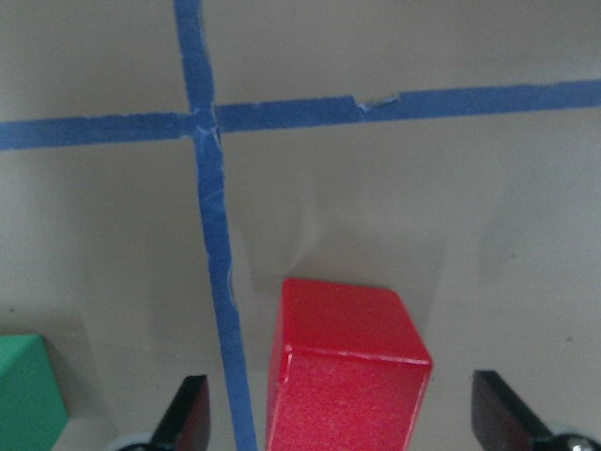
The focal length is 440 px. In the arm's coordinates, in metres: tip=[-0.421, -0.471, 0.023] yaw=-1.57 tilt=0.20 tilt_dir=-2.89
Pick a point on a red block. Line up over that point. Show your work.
Red block: pixel (351, 368)
Going straight down, the gripper lands at: (336, 383)
Gap right in the image ≈ 0.003 m
Gap up in the image ≈ 0.018 m
Image right, in the arm's axes = (cos(yaw), sin(yaw)) = (cos(-1.57), sin(-1.57)) = (0.001, -1.000)
Image up, in the arm's axes = (-sin(yaw), cos(yaw)) = (1.000, 0.001)
Move = gap right · image right + gap up · image up = 0.003 · (0.001, -1.000) + 0.018 · (1.000, 0.001) = (0.018, -0.003) m
Goal = tip + move = (-0.421, -0.471) + (0.018, -0.003) = (-0.403, -0.474) m
Length of the move = √(0.018² + (-0.003)²) = 0.018 m
Lined up to begin with (within 0.02 m)? 0.018 < 0.02, so yes
